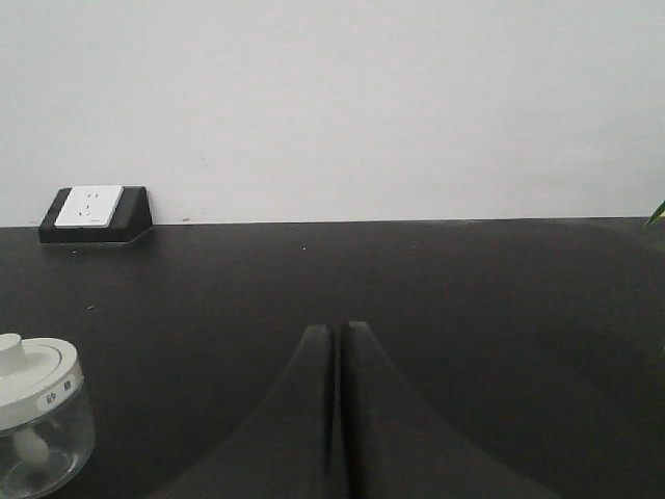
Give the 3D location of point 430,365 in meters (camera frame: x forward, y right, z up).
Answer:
(0.462, 0.088, -0.120)

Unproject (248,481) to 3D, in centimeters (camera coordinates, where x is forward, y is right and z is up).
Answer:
(6.6, -1.1, -3.2)

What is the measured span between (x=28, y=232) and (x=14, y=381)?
2.125 ft

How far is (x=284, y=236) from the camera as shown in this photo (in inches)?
31.58

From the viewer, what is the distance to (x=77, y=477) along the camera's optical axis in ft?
1.159

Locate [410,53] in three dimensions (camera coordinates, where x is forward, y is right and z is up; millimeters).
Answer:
(769, 117, 267)

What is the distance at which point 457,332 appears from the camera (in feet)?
1.687

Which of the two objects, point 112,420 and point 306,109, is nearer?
point 112,420

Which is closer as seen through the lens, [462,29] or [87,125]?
[462,29]

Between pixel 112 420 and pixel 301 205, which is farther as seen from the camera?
pixel 301 205

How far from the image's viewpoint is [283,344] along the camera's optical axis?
50.4cm

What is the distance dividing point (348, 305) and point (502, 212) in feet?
1.299

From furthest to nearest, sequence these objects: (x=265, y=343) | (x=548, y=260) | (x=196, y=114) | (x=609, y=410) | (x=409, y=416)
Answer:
(x=196, y=114) → (x=548, y=260) → (x=265, y=343) → (x=609, y=410) → (x=409, y=416)

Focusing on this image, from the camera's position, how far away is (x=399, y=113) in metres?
0.802

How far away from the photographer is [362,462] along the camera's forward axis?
7.2 cm

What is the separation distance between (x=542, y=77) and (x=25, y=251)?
82.6 centimetres

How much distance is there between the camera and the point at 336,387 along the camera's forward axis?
100 mm

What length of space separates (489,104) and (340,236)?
1.001 ft

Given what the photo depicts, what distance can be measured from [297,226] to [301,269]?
7.26 inches

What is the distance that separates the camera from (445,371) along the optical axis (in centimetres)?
45.1

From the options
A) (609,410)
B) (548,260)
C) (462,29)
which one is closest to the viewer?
(609,410)

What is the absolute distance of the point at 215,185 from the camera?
864mm

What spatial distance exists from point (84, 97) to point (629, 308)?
2.675 feet
